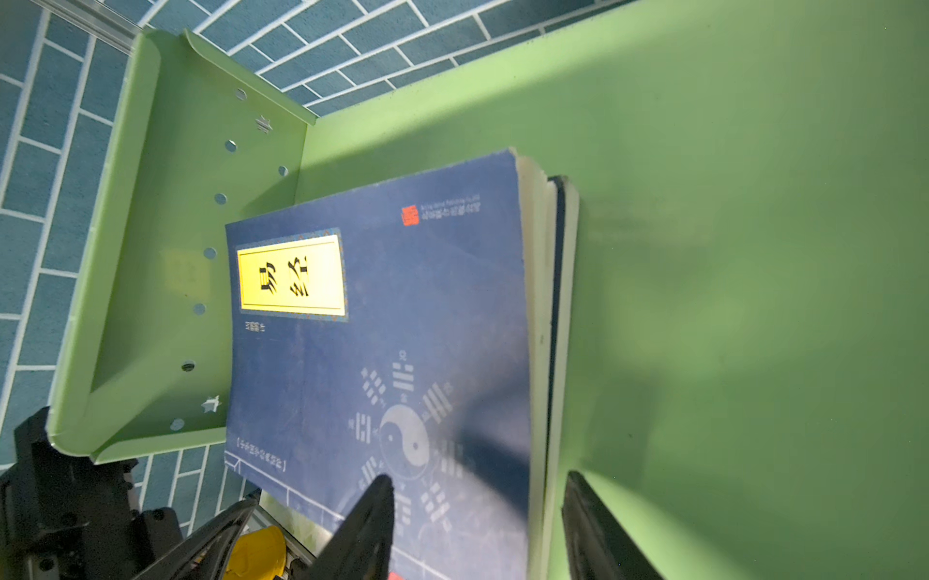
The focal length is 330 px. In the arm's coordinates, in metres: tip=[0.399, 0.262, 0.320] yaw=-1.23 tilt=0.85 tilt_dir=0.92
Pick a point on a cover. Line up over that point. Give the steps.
Cover: at (382, 333)
Spot straight below the gripper: (468, 490)
Offset right in the image ≈ -0.033 m
Offset up in the image ≈ 0.044 m
Image right, in the arm's axes = (cos(yaw), sin(yaw)) = (cos(-1.23), sin(-1.23)) = (0.334, -0.942)
Image up, in the arm's axes = (-sin(yaw), cos(yaw)) = (0.942, 0.334)
Move = offset right * image right + offset up * image up = -0.033 * (0.334, -0.942) + 0.044 * (0.942, 0.334) = (0.030, 0.046) m
Goal = tip + move = (0.399, 0.262) + (0.030, 0.046) = (0.429, 0.308) m
Distance to move = sqrt(0.030^2 + 0.046^2) = 0.055 m
Lined up before moving (within 0.02 m)? 0.055 >= 0.02, so no
